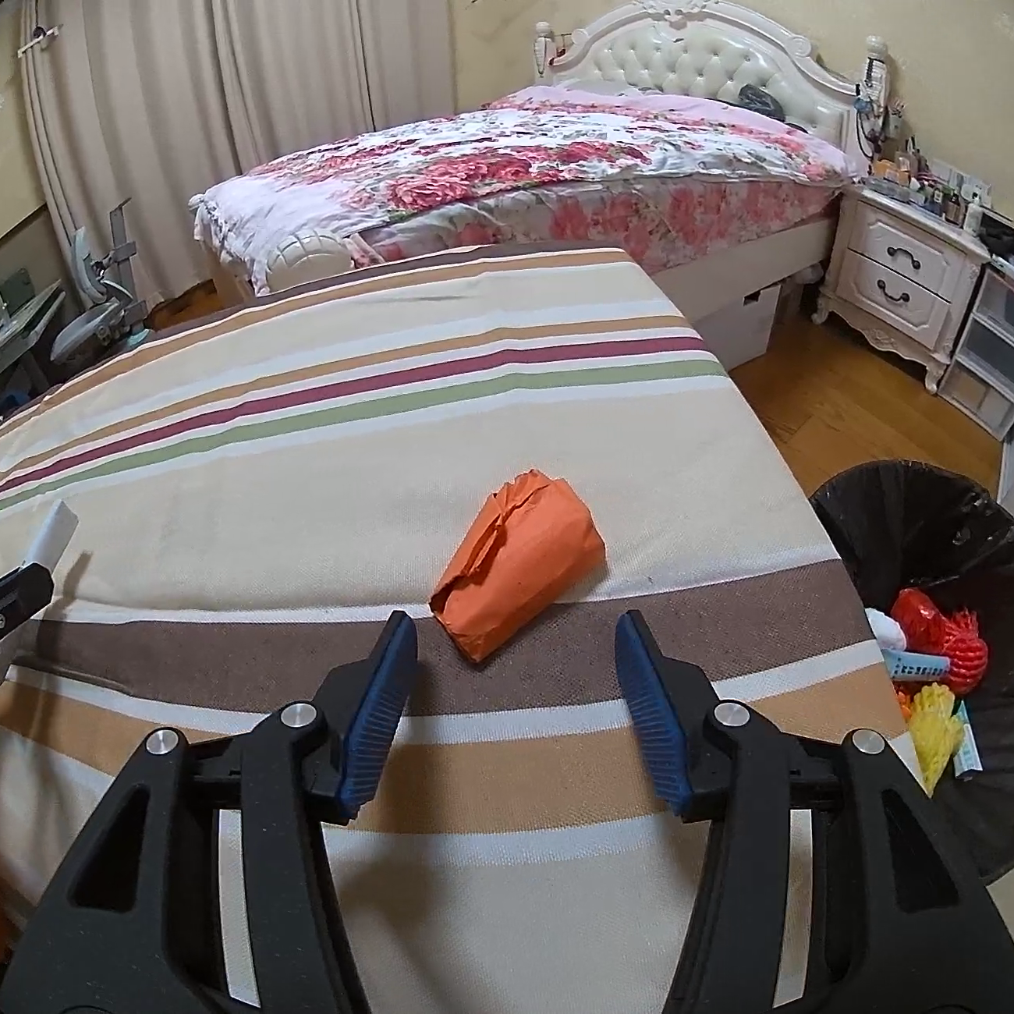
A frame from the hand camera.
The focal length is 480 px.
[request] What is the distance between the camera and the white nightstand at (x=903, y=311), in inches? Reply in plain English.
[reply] The white nightstand at (x=903, y=311) sits 43.1 in from the camera.
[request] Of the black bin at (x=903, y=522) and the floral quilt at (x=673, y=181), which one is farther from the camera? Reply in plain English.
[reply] Of the pair the floral quilt at (x=673, y=181) and the black bin at (x=903, y=522), the one farther out is the floral quilt.
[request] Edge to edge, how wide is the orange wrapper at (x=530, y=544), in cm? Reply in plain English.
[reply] The orange wrapper at (x=530, y=544) measures 3.2 cm across.
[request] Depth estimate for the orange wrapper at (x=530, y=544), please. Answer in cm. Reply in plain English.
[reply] Looking through the camera, the orange wrapper at (x=530, y=544) is about 12.9 cm away.
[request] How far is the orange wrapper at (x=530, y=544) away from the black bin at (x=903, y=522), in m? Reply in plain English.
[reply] From the orange wrapper at (x=530, y=544) to the black bin at (x=903, y=522) it is 0.296 m.
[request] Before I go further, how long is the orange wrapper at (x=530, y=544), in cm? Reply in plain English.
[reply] Measured along its longest side, the orange wrapper at (x=530, y=544) is about 5.1 cm.
